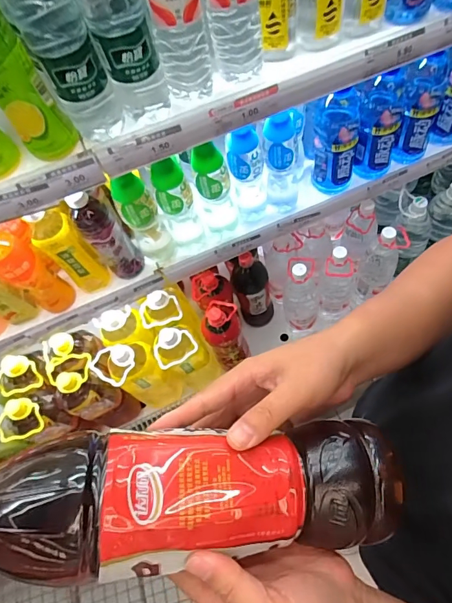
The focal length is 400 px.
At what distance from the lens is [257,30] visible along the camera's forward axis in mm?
518

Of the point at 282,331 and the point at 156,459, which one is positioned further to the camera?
the point at 282,331

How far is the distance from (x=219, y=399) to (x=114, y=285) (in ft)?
1.852

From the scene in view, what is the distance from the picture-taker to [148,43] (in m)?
0.492

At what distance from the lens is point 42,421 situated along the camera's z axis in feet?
2.844

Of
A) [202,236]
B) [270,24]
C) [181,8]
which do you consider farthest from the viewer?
[202,236]

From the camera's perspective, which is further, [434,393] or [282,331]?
[282,331]

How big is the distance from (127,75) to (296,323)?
686 mm

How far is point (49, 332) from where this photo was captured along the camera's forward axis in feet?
2.777

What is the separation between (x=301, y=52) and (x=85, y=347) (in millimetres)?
722

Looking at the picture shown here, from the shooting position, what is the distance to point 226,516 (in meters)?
0.246

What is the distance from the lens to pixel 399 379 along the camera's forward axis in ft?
1.269

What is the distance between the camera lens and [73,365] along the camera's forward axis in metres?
0.922

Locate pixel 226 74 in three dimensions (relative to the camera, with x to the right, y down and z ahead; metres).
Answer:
(0.006, -0.301, 0.554)

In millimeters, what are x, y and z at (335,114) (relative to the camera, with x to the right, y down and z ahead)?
(213, -349, 756)

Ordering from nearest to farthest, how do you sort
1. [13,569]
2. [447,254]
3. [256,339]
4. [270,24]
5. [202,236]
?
[13,569] < [447,254] < [270,24] < [202,236] < [256,339]

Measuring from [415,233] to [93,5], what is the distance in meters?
0.834

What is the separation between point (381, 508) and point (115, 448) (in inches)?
7.67

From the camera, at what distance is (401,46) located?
57.2cm

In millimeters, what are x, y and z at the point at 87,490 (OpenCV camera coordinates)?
(-82, 117, 257)

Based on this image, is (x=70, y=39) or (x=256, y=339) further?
(x=256, y=339)

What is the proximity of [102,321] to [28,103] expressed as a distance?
502mm

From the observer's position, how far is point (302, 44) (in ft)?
1.943
